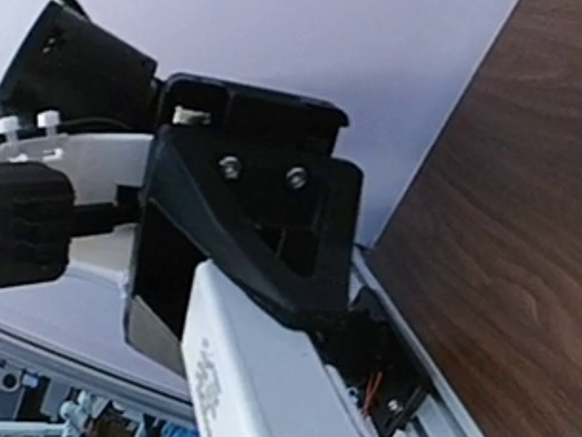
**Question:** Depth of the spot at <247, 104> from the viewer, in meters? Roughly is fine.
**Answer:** From the viewpoint of this photo, the spot at <247, 104> is 0.21 m away.

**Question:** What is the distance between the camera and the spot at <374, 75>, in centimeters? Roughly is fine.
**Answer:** Along the camera's viewing axis, the spot at <374, 75> is 72 cm out.

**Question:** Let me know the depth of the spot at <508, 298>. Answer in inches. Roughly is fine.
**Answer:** The spot at <508, 298> sits 18 in from the camera.

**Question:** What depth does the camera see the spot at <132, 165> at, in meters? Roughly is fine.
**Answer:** The spot at <132, 165> appears at a camera distance of 0.22 m.

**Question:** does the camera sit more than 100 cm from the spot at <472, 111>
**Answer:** no

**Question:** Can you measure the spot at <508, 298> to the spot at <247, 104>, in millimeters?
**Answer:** The vector from the spot at <508, 298> to the spot at <247, 104> has a length of 323 mm.

